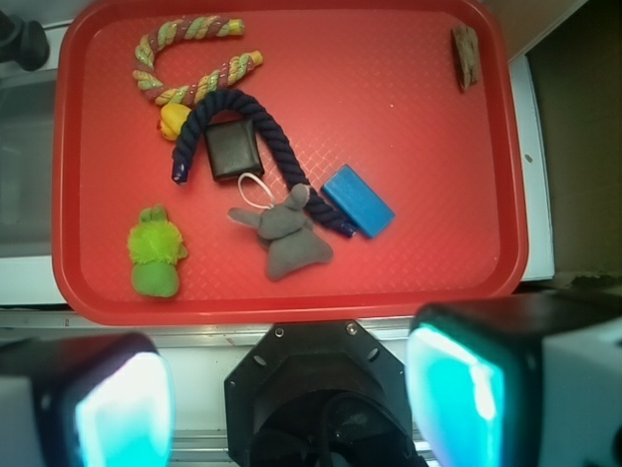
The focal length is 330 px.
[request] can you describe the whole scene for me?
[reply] a red tray holds a few small things: two pieces of twisted rope, a blue block, a dark square object, a gray stuffed animal, a green fuzzy toy, something small and yellow, and a brown piece that looks like wood or bark. parts of the gripper show along the bottom, with bright cyan glowing areas on both sides.
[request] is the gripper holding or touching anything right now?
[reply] no, it doesn't look like the gripper is holding or touching anything.
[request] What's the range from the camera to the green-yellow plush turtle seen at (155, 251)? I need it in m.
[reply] About 0.24 meters
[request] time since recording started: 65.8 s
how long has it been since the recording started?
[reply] 65.8 seconds
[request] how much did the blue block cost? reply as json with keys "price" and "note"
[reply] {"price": null, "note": "can't tell the price from a photo"}
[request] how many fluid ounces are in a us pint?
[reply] 16 fluid ounces
